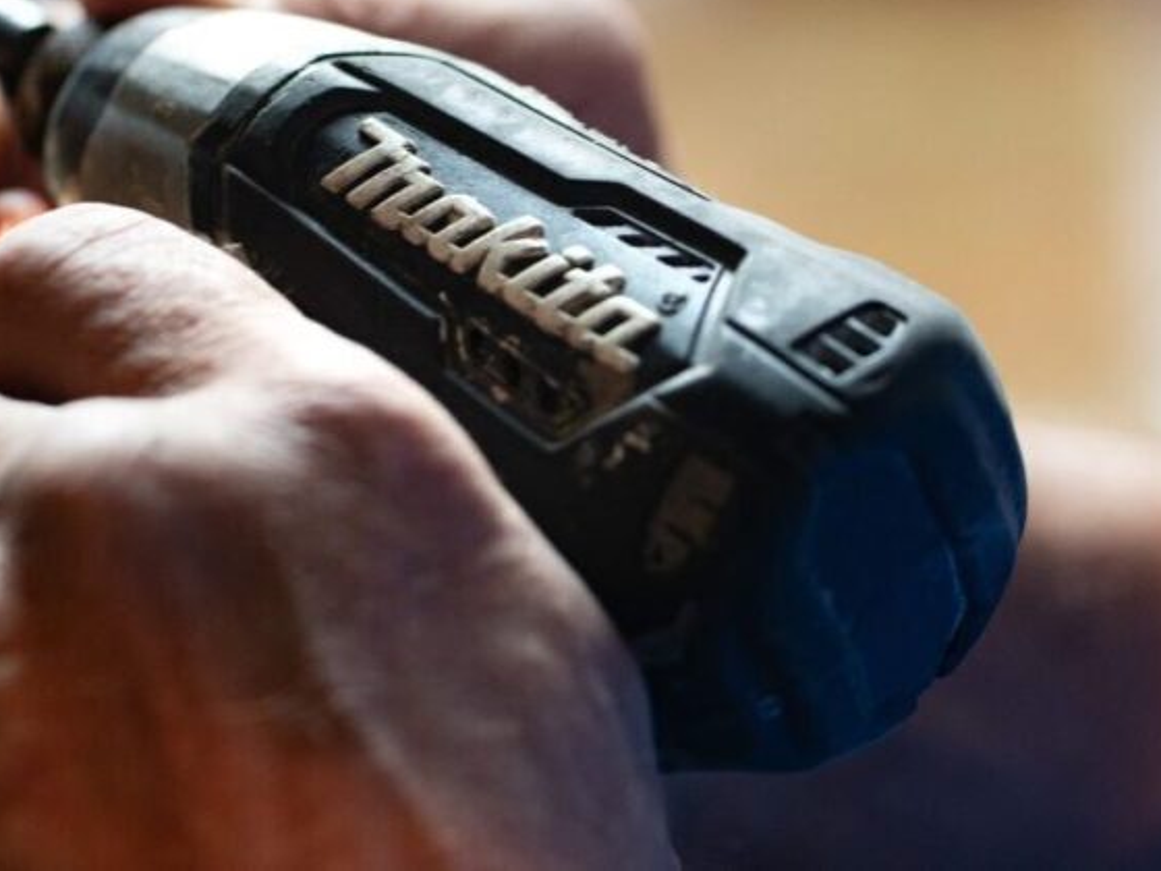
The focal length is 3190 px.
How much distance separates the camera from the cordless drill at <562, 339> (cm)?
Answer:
45.5 cm
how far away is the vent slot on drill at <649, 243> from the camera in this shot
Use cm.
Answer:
47.2 cm
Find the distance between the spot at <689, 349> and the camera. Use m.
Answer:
0.445 m
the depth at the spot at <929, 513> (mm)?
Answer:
439 mm
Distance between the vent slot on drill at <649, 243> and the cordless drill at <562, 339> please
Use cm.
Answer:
2.5 cm
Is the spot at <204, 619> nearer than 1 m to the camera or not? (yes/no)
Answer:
yes
